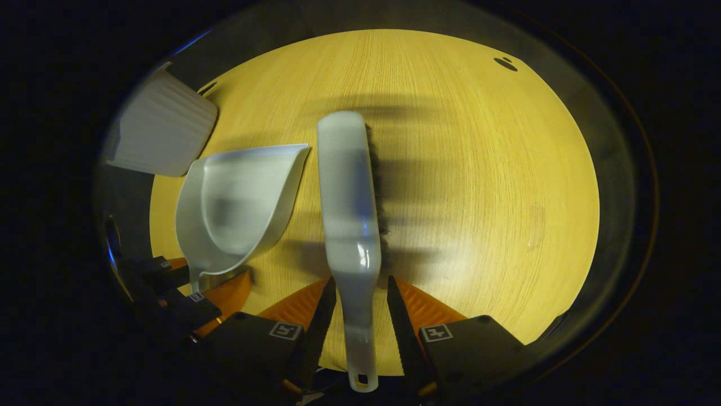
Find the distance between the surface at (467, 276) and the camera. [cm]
Its depth is about 13.5 cm.
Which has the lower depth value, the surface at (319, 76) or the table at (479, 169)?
The table at (479, 169) is nearer.
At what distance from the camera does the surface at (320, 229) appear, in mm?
Its depth is about 155 mm.
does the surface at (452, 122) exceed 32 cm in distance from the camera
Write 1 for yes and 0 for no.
0
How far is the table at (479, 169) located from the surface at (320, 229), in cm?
approx 15.7 cm
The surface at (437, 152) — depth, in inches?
5.6 in, roughly.
